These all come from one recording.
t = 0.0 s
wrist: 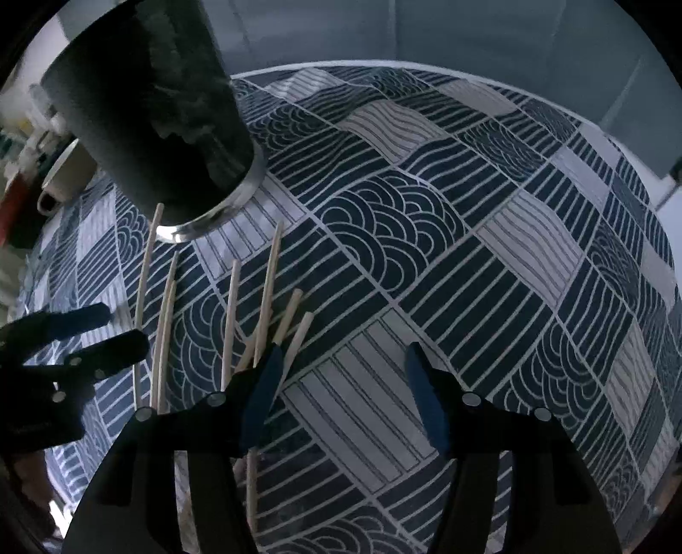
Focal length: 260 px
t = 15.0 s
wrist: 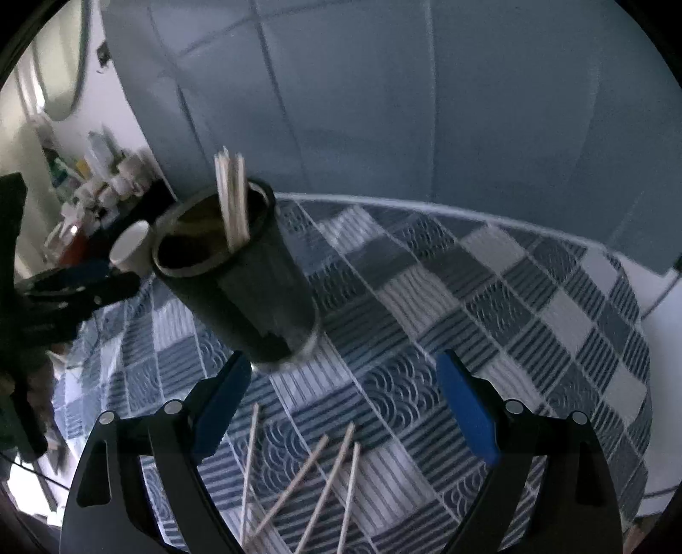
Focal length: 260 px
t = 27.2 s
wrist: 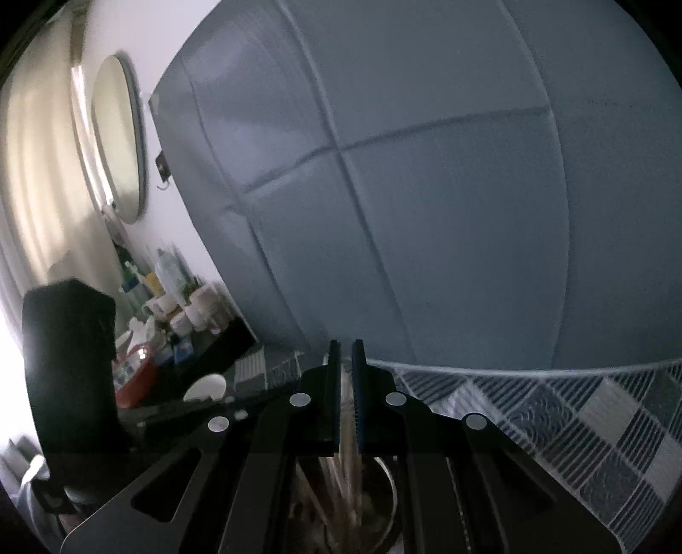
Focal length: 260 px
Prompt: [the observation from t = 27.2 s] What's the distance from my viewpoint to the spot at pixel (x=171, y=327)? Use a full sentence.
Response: The range from the camera to the spot at pixel (x=171, y=327) is 58 cm.

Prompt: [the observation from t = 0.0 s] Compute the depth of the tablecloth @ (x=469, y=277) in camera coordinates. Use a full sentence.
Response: Looking through the camera, the tablecloth @ (x=469, y=277) is about 14 cm away.

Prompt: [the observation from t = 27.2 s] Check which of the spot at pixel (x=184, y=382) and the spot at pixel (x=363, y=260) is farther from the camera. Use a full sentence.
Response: From the camera's viewpoint, the farther of the spot at pixel (x=184, y=382) and the spot at pixel (x=363, y=260) is the spot at pixel (x=184, y=382).

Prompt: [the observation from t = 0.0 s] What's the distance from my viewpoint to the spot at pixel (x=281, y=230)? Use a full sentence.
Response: The camera sees the spot at pixel (x=281, y=230) at a depth of 16 cm.

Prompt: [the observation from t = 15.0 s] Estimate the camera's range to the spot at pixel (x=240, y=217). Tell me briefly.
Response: The depth of the spot at pixel (x=240, y=217) is 20 cm.

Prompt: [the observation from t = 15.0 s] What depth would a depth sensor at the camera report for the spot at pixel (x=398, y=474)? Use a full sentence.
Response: The photo places the spot at pixel (x=398, y=474) at a depth of 18 cm.

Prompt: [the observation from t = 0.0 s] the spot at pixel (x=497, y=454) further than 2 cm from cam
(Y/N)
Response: Y

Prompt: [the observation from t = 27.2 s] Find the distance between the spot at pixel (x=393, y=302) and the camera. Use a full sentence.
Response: The estimated depth of the spot at pixel (x=393, y=302) from the camera is 32 cm.

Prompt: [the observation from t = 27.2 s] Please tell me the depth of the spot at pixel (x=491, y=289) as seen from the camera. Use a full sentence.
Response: The camera sees the spot at pixel (x=491, y=289) at a depth of 24 cm.

